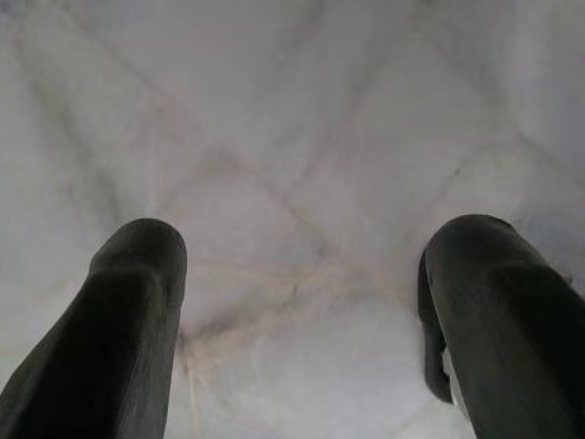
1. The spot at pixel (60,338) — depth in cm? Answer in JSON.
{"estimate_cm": 6.4}
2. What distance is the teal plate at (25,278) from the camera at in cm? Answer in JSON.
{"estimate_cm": null}
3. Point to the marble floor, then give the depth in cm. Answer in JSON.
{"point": [268, 79], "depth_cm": 60.0}
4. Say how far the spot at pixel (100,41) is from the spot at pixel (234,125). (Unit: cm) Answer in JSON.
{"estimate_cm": 19.4}
